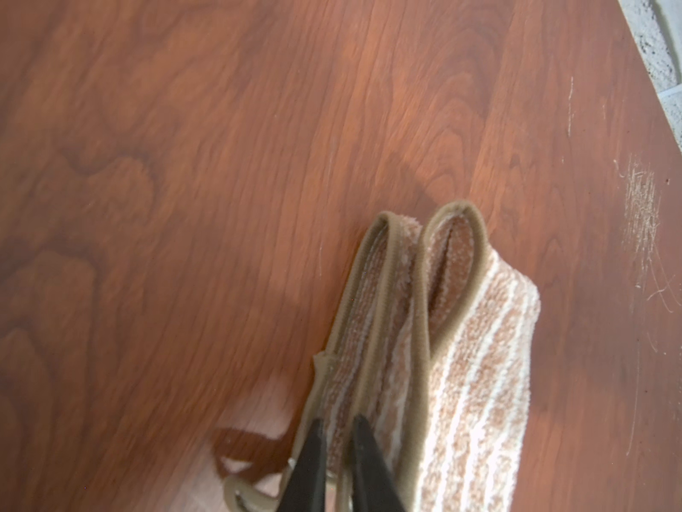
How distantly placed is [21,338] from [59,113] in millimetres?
60

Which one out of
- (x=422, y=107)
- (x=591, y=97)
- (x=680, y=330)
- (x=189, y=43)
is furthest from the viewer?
(x=680, y=330)

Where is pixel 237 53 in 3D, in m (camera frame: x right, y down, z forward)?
(-0.039, -0.072, 0.109)

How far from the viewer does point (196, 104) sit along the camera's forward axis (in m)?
0.102

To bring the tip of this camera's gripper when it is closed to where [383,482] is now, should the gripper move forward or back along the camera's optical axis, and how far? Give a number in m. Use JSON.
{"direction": "back", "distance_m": 0.030}

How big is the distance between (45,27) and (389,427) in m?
0.151

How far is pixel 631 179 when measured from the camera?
31.4 cm

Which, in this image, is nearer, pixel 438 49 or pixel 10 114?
pixel 10 114

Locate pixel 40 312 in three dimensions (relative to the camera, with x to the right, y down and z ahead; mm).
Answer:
(-85, 15, 81)

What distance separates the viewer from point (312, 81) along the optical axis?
12.5 cm

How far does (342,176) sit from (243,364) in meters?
0.084

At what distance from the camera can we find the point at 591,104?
26.7cm

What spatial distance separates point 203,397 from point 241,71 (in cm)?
11.3

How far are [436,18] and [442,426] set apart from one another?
0.642 feet

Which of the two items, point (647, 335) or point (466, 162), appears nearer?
point (466, 162)

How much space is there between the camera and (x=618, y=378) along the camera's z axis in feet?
0.933

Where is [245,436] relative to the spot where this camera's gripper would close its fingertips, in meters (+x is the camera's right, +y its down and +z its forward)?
(-0.036, 0.011, 0.012)

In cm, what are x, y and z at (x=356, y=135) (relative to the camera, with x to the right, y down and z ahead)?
(0.7, -5.3, 13.5)

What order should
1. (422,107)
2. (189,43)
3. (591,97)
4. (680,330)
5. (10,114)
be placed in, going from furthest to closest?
1. (680,330)
2. (591,97)
3. (422,107)
4. (189,43)
5. (10,114)

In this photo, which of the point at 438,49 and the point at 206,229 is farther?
the point at 438,49

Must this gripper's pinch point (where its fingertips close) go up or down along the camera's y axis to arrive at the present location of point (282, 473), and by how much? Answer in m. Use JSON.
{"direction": "down", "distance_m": 0.029}

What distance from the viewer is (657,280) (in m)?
0.352

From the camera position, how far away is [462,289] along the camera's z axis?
0.373 ft

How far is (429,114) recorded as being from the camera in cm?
15.9

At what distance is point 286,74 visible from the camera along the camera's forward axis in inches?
4.67

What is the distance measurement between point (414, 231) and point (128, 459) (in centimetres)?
12.3

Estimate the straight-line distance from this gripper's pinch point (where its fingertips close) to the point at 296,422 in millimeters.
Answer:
31
